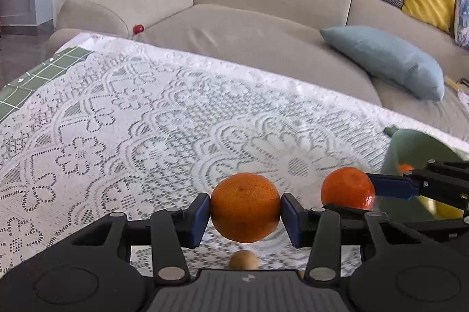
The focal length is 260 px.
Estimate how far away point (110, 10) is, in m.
0.620
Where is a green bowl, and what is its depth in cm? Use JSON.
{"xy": [414, 148], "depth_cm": 33.1}
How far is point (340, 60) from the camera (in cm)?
74.1
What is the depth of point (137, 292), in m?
0.050
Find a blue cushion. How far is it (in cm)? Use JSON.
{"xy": [388, 58], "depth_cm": 68.1}
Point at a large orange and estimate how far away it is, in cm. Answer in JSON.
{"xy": [245, 202], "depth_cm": 13.8}
